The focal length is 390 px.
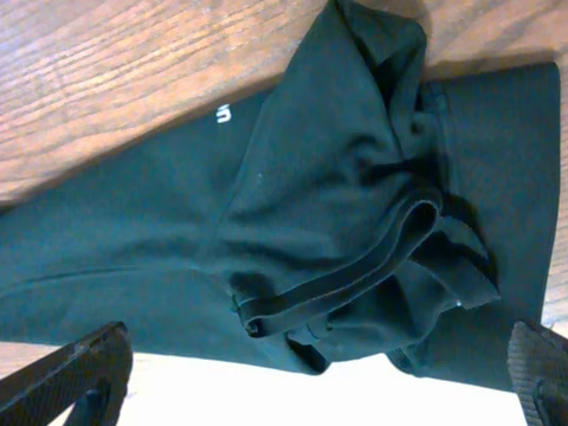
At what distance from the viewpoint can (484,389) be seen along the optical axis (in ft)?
0.868

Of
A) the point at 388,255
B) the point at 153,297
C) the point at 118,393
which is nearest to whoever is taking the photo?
the point at 118,393

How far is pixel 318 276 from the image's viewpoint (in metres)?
0.253

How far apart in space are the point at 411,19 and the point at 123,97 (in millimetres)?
206

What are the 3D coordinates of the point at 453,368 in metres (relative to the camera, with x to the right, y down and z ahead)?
(0.117, 0.107, 0.254)

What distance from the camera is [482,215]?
8.85 inches

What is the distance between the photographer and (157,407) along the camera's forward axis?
376mm

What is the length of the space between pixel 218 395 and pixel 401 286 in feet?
0.668

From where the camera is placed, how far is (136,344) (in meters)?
0.350

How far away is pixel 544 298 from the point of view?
0.233 m

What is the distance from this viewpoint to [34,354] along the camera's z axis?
1.346ft

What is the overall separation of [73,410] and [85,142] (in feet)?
0.882

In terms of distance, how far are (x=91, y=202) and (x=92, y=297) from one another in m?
0.091

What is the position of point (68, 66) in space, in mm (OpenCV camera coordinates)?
(-160, -109, 298)

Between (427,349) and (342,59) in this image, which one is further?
(427,349)

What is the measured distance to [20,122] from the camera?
328 millimetres

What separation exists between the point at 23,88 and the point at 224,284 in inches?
8.73

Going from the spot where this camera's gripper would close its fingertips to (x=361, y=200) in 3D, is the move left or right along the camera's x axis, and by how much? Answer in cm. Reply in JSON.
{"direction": "right", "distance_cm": 4.0}

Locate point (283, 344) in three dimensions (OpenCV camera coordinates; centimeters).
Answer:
(0.0, 9.8, 28.6)

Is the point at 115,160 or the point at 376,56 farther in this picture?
the point at 115,160

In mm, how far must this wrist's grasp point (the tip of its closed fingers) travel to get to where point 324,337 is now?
185

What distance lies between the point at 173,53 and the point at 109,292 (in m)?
0.205

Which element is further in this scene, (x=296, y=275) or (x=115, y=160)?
(x=115, y=160)

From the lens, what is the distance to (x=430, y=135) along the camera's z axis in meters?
0.217

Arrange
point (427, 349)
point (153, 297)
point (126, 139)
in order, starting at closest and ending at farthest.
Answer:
point (427, 349) < point (126, 139) < point (153, 297)

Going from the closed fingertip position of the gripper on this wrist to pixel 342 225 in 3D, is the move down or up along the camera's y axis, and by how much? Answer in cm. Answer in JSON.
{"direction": "up", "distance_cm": 2.7}

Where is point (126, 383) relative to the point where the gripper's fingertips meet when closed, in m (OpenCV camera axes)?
(-0.047, 0.008, 0.005)
